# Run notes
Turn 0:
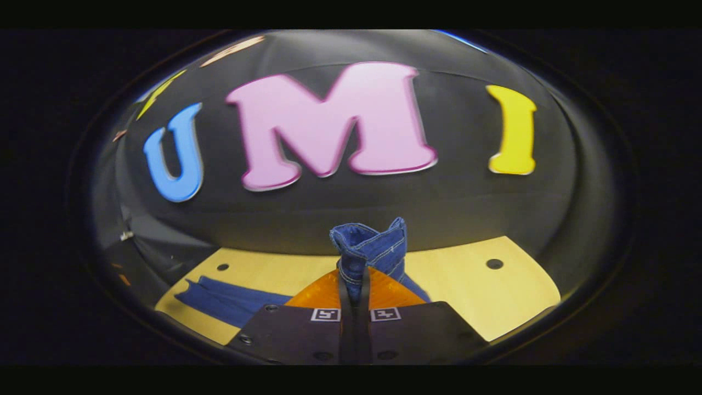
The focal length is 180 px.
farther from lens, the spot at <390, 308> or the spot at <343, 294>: the spot at <343, 294>
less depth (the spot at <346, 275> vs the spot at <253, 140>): the spot at <346, 275>
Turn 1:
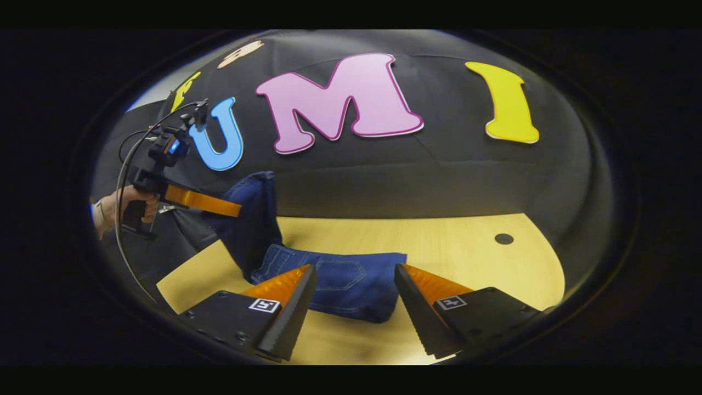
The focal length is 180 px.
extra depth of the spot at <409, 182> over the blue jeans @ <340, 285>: 116 mm
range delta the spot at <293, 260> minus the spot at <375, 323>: 150 mm
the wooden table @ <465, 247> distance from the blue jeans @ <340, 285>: 299 mm
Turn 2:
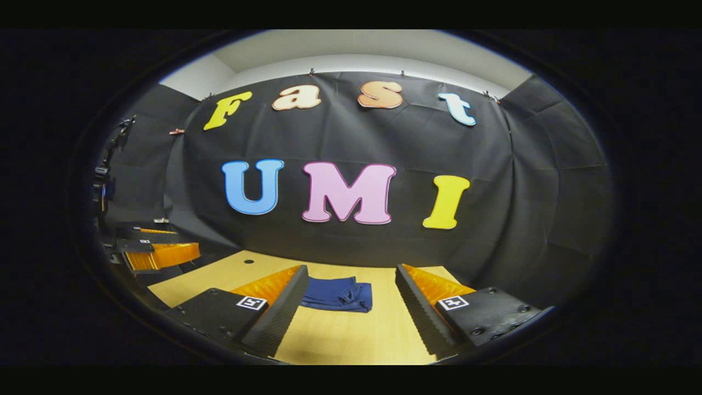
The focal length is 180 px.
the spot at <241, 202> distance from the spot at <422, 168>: 764 mm
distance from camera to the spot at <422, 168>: 616 mm
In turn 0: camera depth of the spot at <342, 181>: 340 mm
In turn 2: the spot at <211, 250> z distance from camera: 659 mm
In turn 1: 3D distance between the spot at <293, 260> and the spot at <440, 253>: 344 mm
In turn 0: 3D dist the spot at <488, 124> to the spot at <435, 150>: 160 mm
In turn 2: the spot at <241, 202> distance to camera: 659 mm
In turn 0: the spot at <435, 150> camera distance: 300 mm
